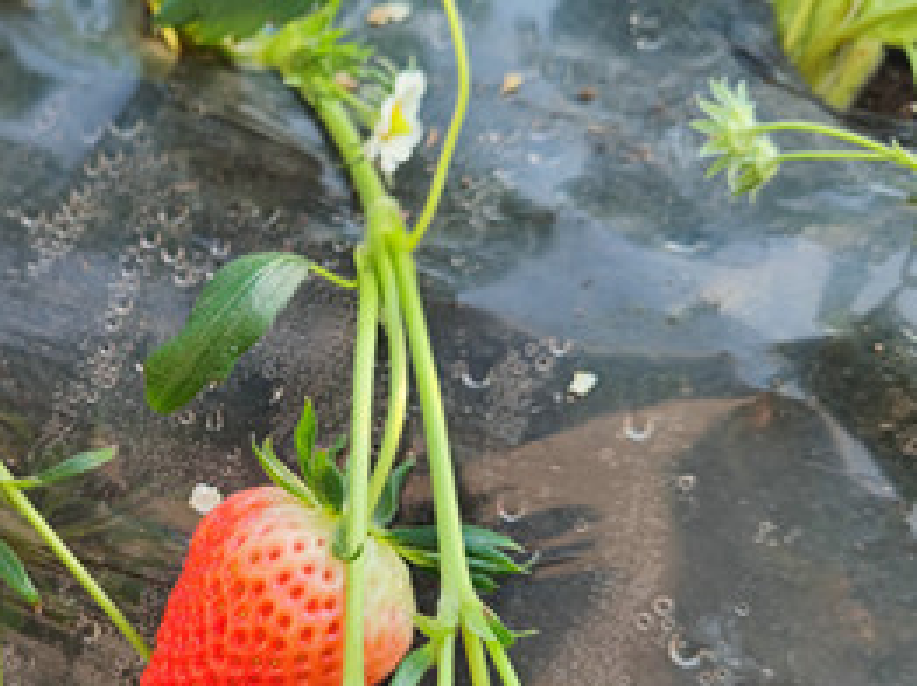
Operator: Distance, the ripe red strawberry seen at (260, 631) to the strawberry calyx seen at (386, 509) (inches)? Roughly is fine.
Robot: Roughly 1 in.
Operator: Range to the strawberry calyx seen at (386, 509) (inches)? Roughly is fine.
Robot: Roughly 11 in.
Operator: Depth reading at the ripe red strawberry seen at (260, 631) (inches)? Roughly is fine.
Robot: Roughly 10 in.
